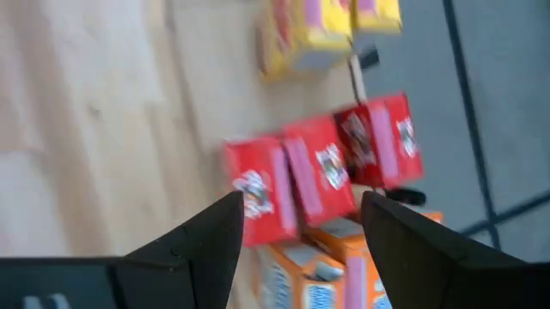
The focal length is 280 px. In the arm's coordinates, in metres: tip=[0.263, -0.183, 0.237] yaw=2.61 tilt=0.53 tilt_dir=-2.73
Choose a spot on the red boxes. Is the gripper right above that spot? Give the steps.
Red boxes: at (326, 167)
Going straight down, the gripper lands at: (250, 190)
Error right in the image ≈ 0.042 m
Error up in the image ≈ 0.015 m
Image right, in the arm's axes = (cos(yaw), sin(yaw)) = (cos(2.61), sin(2.61)) = (-0.862, 0.507)
Image up, in the arm's axes = (-sin(yaw), cos(yaw)) = (-0.507, -0.862)
Move = error right × image right + error up × image up = 0.042 × (-0.862, 0.507) + 0.015 × (-0.507, -0.862) = (-0.044, 0.008) m
New position = tip + move = (0.263, -0.183) + (-0.044, 0.008) = (0.219, -0.175) m
Length of the move = √((-0.044)² + 0.008²) = 0.045 m
Lined up (within 0.02 m)? 0.045 ≥ 0.02, so no
